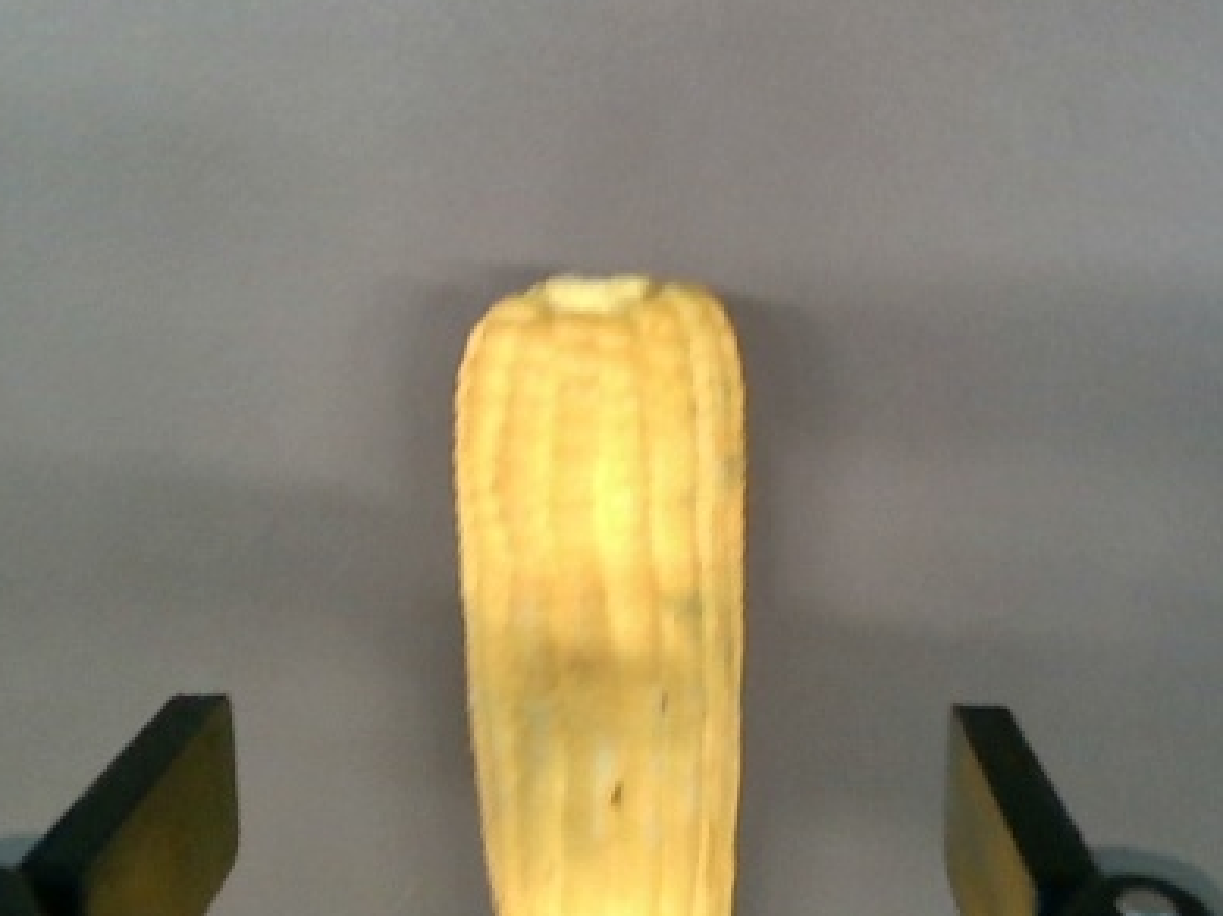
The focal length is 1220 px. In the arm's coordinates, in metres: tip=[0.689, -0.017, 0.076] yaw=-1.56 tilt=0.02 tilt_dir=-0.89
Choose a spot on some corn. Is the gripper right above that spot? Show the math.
Corn: at (600, 387)
Where the gripper would land: (610, 634)
Error right in the picture ≈ -0.001 m
Error up in the picture ≈ 0.041 m
Picture right, in the arm's axes = (cos(yaw), sin(yaw)) = (cos(-1.56), sin(-1.56)) = (0.011, -1.000)
Picture up, in the arm's axes = (-sin(yaw), cos(yaw)) = (1.000, 0.011)
Move = error right × picture right + error up × picture up = -0.001 × (0.011, -1.000) + 0.041 × (1.000, 0.011) = (0.041, 0.001) m
Target = tip + move = (0.689, -0.017) + (0.041, 0.001) = (0.730, -0.016) m
Distance to move = √(0.041² + 0.001²) = 0.041 m
Lined up (within 0.02 m)? 0.041 ≥ 0.02, so no
